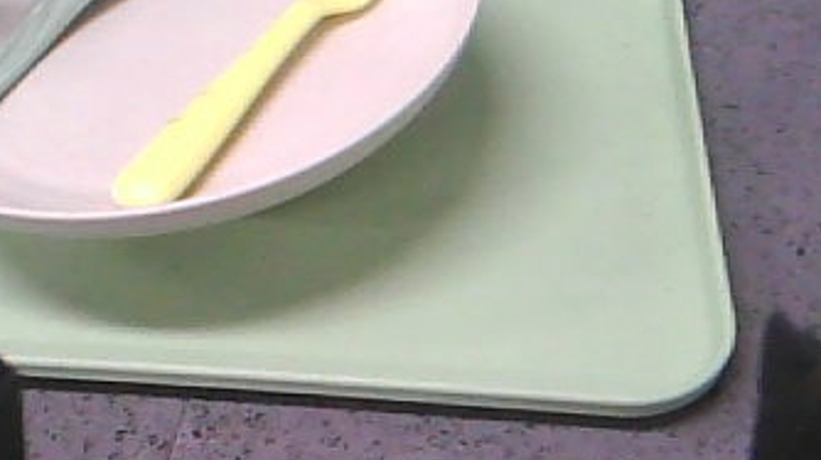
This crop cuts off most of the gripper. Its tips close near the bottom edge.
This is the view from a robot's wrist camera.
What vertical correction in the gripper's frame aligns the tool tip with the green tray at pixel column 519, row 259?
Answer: 11.4 cm down
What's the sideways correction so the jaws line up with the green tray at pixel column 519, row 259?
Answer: 4.9 cm right
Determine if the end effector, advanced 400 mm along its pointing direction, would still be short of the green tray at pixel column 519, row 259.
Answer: no
